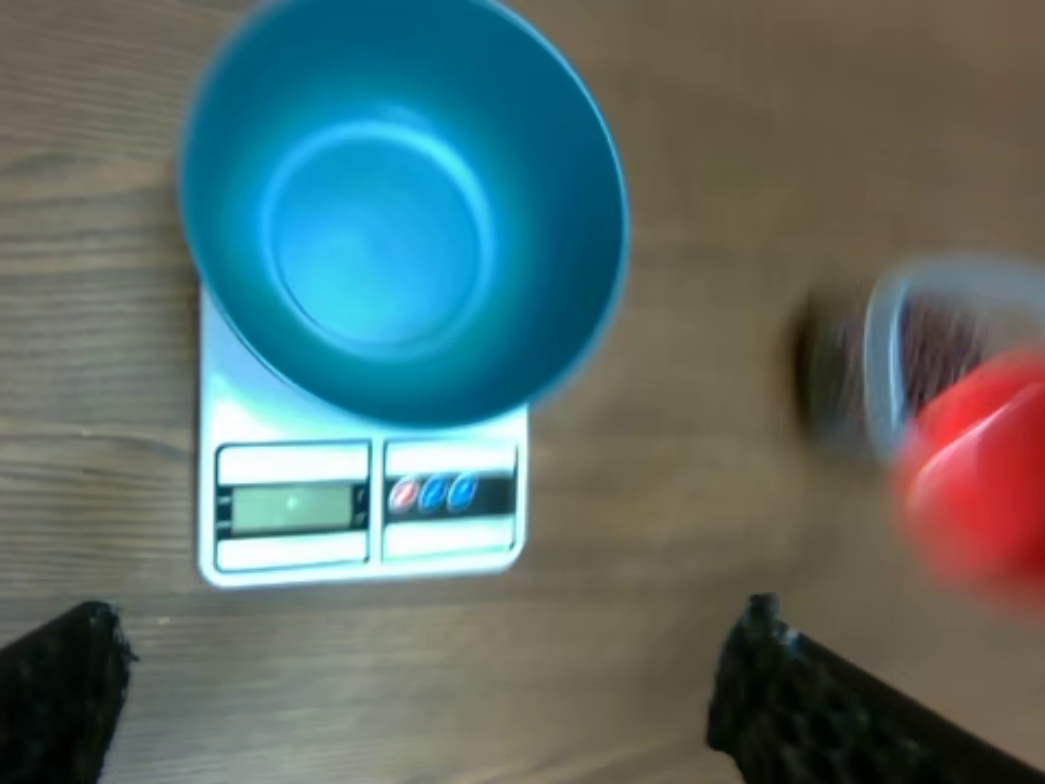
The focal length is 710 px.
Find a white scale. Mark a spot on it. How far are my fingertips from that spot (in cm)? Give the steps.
Where the fingertips would meet: at (427, 644), depth ≈ 9.5 cm
White scale: at (340, 499), depth ≈ 31.5 cm
Ahead = object depth − fingertip depth = 31.5 − 9.5 = 22.0 cm
Right of the fingertips ≈ -4.1 cm
Down from the fingertips ≈ 1.3 cm
Total distance = √(ahead² + right² + down²) = √(22.0² + (-4.1)² + 1.3²) = 22.4 cm
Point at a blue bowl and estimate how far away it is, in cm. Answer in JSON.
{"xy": [403, 210], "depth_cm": 31.4}
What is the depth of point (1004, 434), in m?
0.194
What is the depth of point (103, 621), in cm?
9.0
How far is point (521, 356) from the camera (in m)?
0.293
